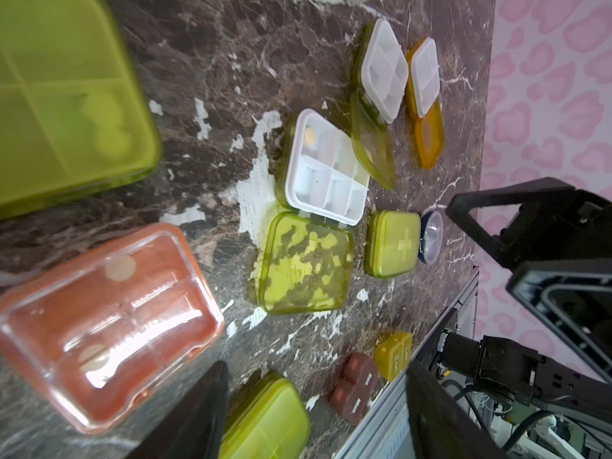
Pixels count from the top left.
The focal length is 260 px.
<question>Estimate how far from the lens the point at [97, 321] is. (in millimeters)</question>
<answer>110 millimeters</answer>
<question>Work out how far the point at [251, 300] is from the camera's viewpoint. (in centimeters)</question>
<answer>18 centimeters</answer>
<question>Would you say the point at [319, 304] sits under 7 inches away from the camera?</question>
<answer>No</answer>
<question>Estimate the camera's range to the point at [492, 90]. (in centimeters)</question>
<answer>61 centimeters</answer>
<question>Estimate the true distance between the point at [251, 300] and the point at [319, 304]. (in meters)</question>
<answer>0.07 meters</answer>
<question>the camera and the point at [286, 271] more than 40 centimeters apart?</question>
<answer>No</answer>
